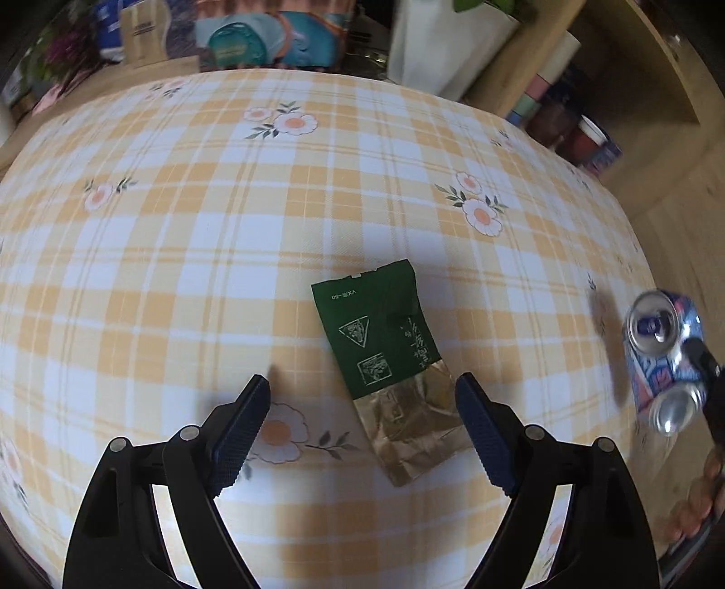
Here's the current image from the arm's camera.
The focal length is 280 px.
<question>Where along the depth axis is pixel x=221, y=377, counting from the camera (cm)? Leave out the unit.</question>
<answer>11.9</answer>
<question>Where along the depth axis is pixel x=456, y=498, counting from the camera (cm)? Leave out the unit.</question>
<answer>12.1</answer>
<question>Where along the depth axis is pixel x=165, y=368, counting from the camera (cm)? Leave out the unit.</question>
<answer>11.2</answer>
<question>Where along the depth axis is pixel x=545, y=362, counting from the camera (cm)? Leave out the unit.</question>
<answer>16.8</answer>
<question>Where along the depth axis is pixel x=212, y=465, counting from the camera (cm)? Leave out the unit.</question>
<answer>6.0</answer>
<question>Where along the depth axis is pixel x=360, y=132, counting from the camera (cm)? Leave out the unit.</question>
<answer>21.1</answer>
